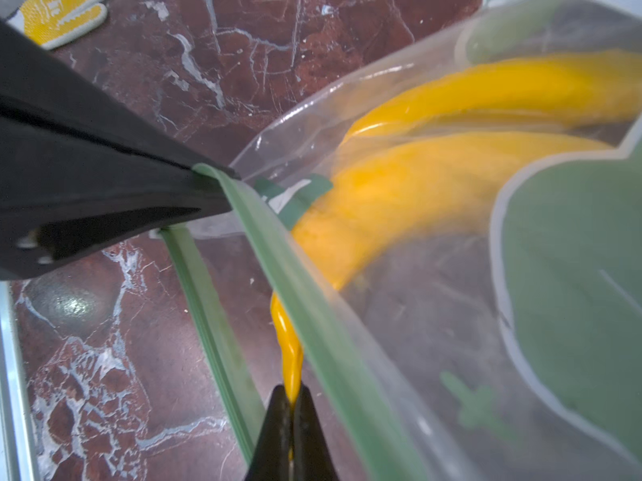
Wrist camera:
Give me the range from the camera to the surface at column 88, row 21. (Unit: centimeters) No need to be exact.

28

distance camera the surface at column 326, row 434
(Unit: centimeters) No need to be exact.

14

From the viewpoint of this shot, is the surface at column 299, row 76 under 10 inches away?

Yes

